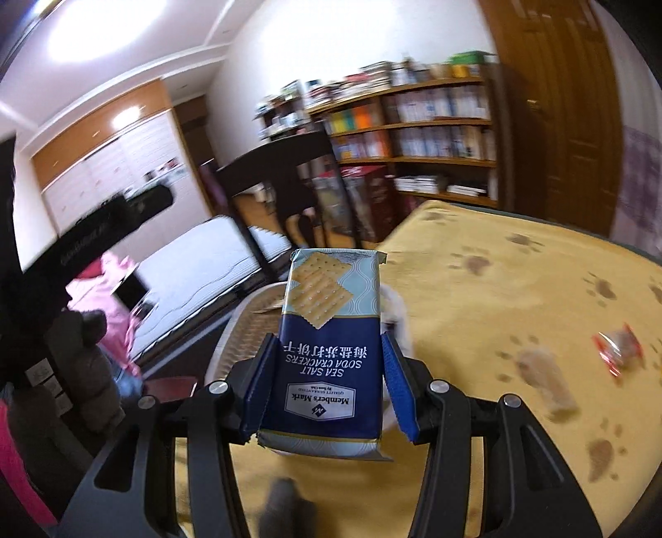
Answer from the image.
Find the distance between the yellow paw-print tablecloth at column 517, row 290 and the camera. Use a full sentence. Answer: The distance between the lens and the yellow paw-print tablecloth at column 517, row 290 is 26.7 cm.
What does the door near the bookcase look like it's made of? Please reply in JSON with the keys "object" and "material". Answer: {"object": "door", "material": "wood"}
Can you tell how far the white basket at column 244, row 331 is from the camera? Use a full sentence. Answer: In camera coordinates, the white basket at column 244, row 331 has a depth of 24.7 cm.
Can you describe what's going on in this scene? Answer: A black two-fingered gripper with blue pads is holding a blue packet with a picture of crackers on it above a table with a paw-print cloth. Behind it are a black chair, a bed and a bookcase packed with books. A couple of small wrapped items also lie on the table.
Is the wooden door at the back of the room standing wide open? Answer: No, the wooden door appears to be closed.
